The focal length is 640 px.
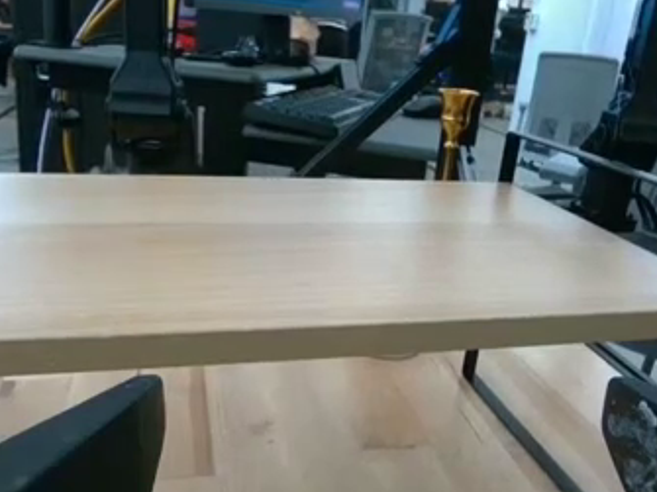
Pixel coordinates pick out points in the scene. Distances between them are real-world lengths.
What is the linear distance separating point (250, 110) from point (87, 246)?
0.803m

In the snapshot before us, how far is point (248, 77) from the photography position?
1.035m

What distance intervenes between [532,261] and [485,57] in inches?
20.75

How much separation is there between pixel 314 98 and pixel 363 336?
0.948 meters

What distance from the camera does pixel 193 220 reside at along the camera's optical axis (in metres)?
0.291

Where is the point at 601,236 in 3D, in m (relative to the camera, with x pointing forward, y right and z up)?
(0.322, 0.138, 0.005)

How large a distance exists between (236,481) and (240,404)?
0.072 meters

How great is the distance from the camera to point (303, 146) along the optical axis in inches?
38.87

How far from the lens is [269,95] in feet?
3.614

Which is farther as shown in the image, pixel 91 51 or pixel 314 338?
pixel 91 51

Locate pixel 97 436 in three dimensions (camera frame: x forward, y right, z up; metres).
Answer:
(0.081, -0.030, -0.025)

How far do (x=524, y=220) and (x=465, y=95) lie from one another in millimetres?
430

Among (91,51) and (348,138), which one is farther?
(91,51)

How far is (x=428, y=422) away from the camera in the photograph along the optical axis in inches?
15.89

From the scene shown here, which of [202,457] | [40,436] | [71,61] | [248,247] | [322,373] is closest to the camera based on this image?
[40,436]

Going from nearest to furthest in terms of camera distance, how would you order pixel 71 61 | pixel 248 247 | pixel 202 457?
pixel 248 247 → pixel 202 457 → pixel 71 61

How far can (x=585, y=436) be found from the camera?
15.81 inches

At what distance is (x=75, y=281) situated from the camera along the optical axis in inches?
8.49

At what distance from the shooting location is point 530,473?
1.195ft

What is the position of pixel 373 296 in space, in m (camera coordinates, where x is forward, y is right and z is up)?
(0.226, 0.016, -0.018)

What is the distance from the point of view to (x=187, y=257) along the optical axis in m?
0.247

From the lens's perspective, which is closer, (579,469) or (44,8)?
(579,469)

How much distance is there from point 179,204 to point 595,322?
0.640 feet
